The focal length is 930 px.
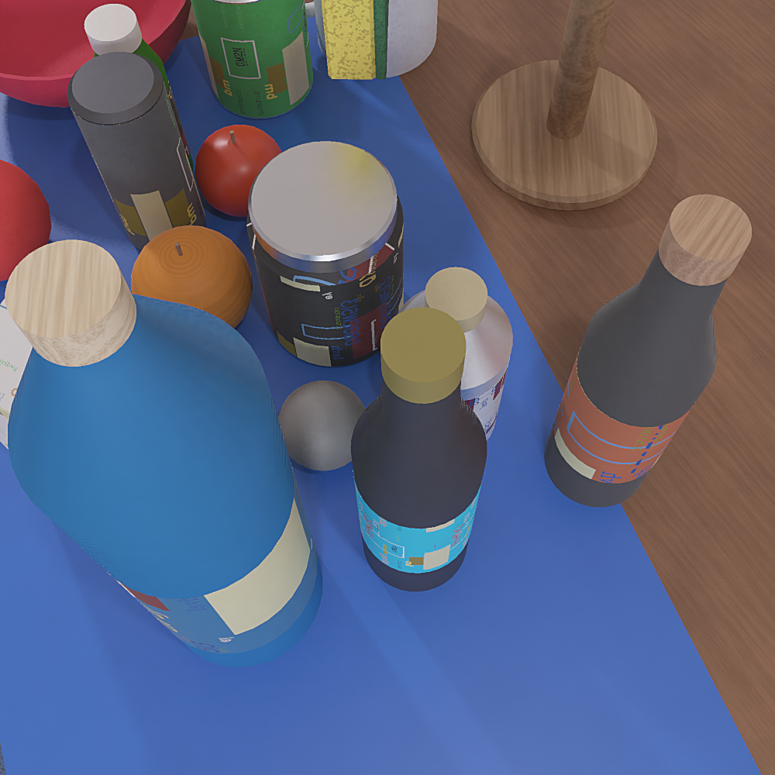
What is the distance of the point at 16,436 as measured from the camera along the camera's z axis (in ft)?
0.967

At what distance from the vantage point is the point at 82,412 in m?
0.264

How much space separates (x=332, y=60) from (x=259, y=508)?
0.960 ft

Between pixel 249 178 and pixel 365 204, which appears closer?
pixel 365 204

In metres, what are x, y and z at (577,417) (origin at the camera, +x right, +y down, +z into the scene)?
(0.095, 0.015, 0.465)

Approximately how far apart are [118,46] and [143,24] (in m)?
0.191

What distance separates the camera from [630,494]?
1.752ft

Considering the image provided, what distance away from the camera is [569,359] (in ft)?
1.911

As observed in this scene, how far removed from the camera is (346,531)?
0.534m

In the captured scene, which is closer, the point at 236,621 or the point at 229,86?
the point at 236,621

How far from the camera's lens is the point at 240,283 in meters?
0.553

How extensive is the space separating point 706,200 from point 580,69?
26.8 cm

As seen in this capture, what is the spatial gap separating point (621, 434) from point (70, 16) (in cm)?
54.1

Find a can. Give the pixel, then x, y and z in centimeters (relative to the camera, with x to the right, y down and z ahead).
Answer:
[136,144], at (-14.1, -13.6, 52.0)

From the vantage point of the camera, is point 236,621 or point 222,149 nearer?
point 236,621

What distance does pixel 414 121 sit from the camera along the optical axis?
669 millimetres

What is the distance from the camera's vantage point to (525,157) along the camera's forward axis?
63.6 cm

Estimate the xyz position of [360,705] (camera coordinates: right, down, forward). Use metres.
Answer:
(-0.014, 0.168, 0.492)
